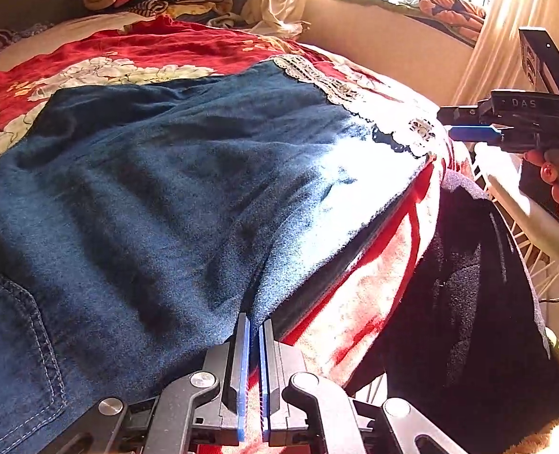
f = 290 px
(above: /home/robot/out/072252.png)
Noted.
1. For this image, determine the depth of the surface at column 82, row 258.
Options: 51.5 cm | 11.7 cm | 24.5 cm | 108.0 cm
11.7 cm
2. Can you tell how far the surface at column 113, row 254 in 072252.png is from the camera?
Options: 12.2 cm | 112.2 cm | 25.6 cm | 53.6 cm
12.2 cm
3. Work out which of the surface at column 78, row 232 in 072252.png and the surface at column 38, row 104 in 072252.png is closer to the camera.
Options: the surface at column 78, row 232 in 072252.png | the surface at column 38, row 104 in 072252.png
the surface at column 78, row 232 in 072252.png
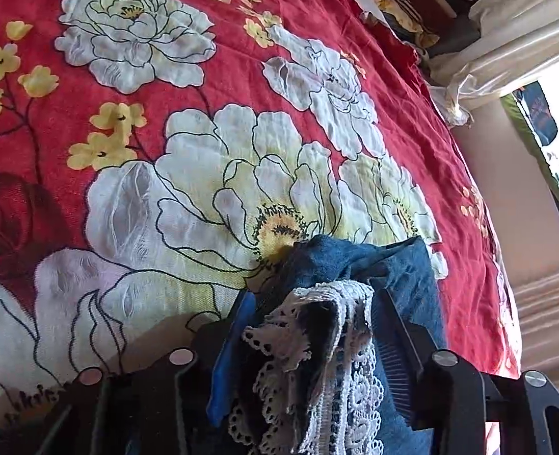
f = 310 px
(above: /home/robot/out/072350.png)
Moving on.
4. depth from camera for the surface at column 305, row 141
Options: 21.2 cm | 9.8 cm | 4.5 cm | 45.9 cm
21.2 cm
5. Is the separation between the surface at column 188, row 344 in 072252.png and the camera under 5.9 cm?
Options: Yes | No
No
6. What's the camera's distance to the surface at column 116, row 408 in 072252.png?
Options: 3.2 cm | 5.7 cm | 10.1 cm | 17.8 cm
5.7 cm
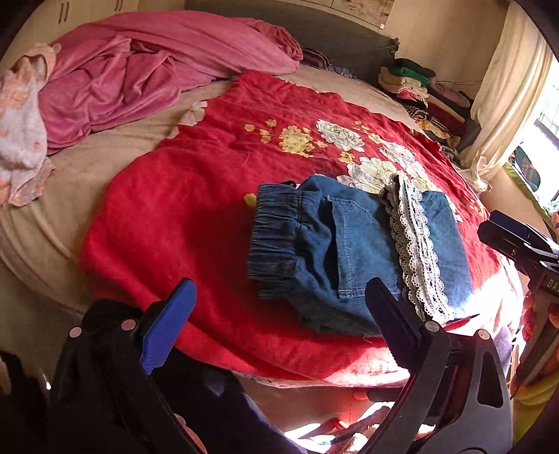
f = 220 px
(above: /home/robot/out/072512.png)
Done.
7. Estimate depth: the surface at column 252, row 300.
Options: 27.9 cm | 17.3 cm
17.3 cm
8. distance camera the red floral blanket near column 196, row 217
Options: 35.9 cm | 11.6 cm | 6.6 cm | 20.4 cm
20.4 cm
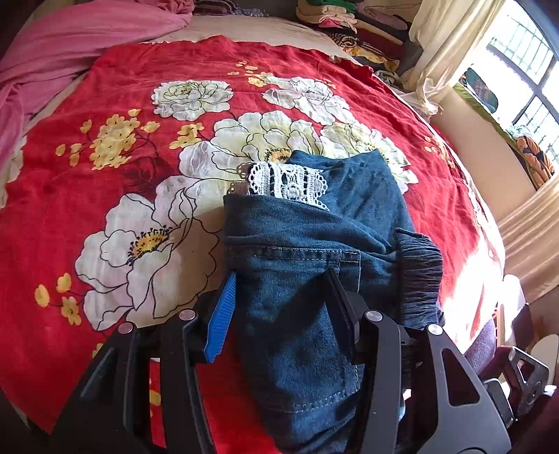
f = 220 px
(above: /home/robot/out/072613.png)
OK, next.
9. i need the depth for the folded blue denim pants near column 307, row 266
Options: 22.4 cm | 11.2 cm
11.2 cm
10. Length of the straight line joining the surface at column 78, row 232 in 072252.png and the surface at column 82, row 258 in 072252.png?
1.6 cm.
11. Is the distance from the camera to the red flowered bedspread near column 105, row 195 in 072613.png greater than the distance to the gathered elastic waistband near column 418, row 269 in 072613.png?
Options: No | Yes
Yes
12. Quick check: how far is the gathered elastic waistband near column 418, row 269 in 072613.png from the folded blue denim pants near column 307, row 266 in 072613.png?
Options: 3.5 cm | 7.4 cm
7.4 cm
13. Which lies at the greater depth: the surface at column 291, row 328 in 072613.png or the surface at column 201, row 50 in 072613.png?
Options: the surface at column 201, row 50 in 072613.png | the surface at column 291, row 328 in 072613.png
the surface at column 201, row 50 in 072613.png
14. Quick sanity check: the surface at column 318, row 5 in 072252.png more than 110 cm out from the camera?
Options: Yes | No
Yes
